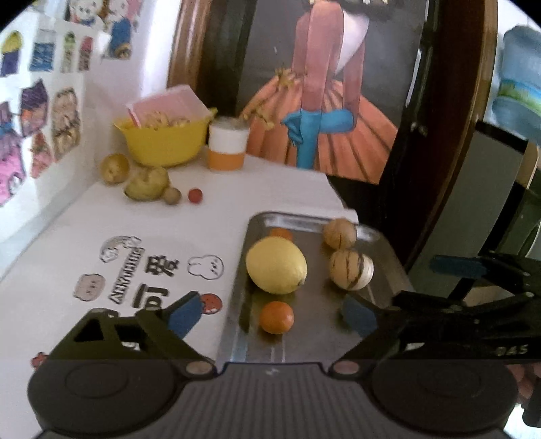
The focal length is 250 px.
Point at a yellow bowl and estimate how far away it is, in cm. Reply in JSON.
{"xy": [166, 147], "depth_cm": 41.0}
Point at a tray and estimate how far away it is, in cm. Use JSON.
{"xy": [318, 337], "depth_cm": 21.3}
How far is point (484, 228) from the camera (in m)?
0.53
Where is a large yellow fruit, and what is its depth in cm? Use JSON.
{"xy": [277, 267], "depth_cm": 22.7}
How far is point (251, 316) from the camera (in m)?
0.22
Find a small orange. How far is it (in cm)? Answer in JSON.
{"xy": [277, 317], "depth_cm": 19.9}
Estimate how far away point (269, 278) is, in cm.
22.8
